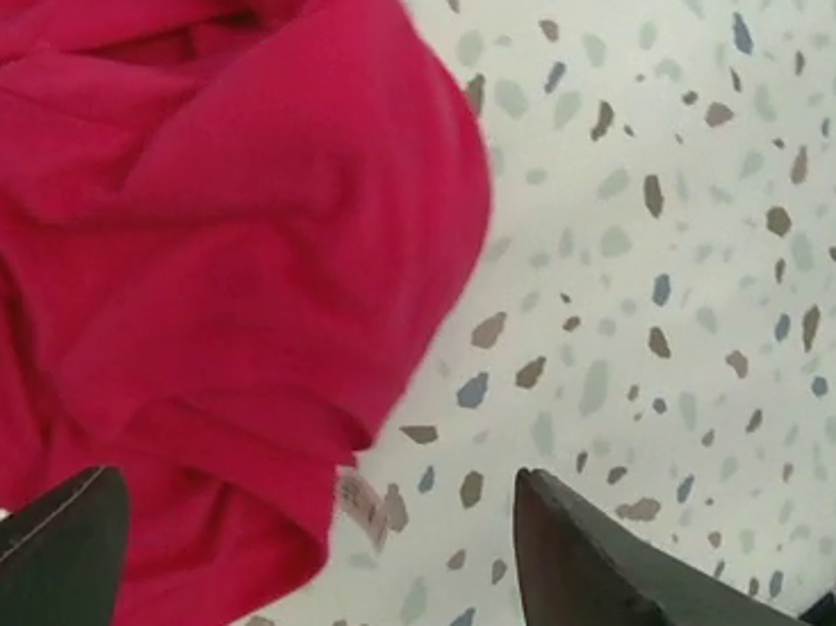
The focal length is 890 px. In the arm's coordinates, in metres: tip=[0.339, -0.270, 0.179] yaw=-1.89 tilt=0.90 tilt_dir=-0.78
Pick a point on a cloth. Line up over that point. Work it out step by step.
Cloth: pixel (101, 171)
Where the gripper would land: (115, 396)
Error right in the image ~ -0.006 m
Error up in the image ~ 0.065 m
Image right, in the arm's axes = (cos(yaw), sin(yaw)) = (cos(-1.89), sin(-1.89)) = (-0.314, -0.949)
Image up, in the arm's axes = (-sin(yaw), cos(yaw)) = (0.949, -0.314)
Move = error right * image right + error up * image up = -0.006 * (-0.314, -0.949) + 0.065 * (0.949, -0.314) = (0.064, -0.015) m
Goal = tip + move = (0.339, -0.270) + (0.064, -0.015) = (0.403, -0.285) m
Distance to move = sqrt(0.064**2 + (-0.015)**2) = 0.066 m
Already lined up (within 0.02 m)? 0.066 >= 0.02, so no
